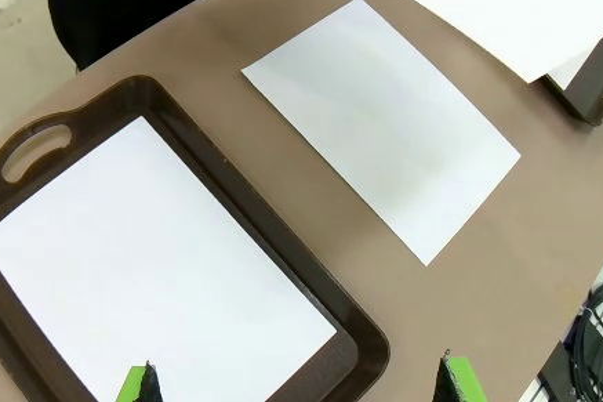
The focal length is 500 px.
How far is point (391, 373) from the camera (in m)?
0.48
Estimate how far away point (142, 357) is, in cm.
43.2
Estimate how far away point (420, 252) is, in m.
0.52
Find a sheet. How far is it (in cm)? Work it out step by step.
Position in the image: (364, 97)
Edge pixels: (304, 32), (474, 211)
Apparent span = √((474 - 304)² + (211 - 32)²) = 247 px
True span ≈ 29.4 cm
Depth = focal length · true span / apparent span = 500 · 29.4 / 247 = 59.5 cm
